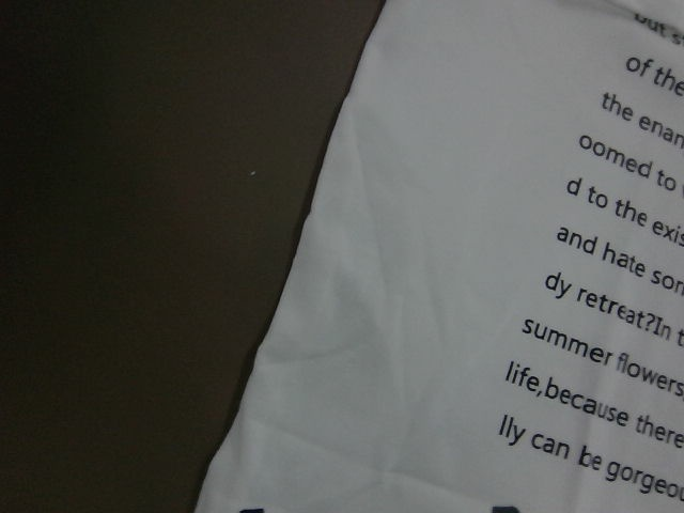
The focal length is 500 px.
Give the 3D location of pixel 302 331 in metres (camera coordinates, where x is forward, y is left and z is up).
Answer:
(0.204, 0.016, -0.030)

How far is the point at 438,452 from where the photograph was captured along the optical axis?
21.2 centimetres

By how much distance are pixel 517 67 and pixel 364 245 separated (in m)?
0.108

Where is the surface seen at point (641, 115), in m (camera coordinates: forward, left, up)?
(0.237, -0.143, 0.069)

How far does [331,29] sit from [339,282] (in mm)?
107

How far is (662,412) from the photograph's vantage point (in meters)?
0.229

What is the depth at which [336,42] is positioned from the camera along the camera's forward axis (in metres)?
0.211

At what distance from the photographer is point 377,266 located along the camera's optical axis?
21.0cm

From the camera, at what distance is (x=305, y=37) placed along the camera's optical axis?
8.19 inches

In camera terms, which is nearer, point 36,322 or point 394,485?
point 36,322

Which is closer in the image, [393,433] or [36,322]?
[36,322]

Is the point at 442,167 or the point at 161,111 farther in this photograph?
the point at 442,167

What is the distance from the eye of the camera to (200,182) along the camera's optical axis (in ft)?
0.658

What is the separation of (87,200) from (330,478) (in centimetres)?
14.7

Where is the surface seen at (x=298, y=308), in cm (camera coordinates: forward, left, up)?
(20.4, 1.8, -2.0)

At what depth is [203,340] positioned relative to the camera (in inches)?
7.79

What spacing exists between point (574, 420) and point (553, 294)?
2.27 inches

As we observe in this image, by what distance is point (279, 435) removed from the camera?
200 millimetres

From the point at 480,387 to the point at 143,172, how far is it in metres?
0.166

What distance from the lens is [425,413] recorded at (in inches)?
8.32

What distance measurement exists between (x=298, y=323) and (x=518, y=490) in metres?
0.122
